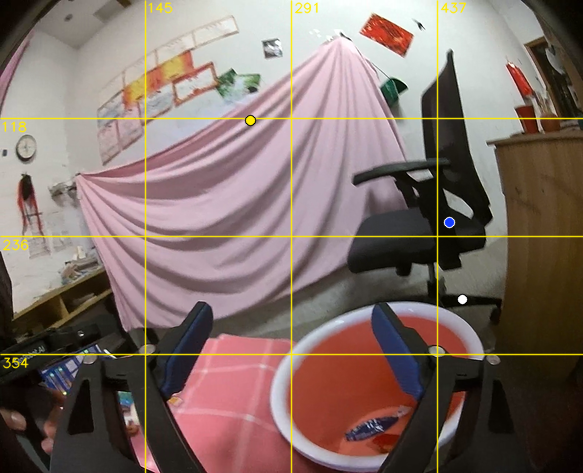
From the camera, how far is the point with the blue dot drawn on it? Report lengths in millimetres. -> 400 mm.
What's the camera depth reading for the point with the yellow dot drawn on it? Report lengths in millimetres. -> 956 mm.
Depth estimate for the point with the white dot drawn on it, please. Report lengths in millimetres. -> 698 mm.
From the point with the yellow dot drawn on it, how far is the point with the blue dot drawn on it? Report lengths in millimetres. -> 950 mm.
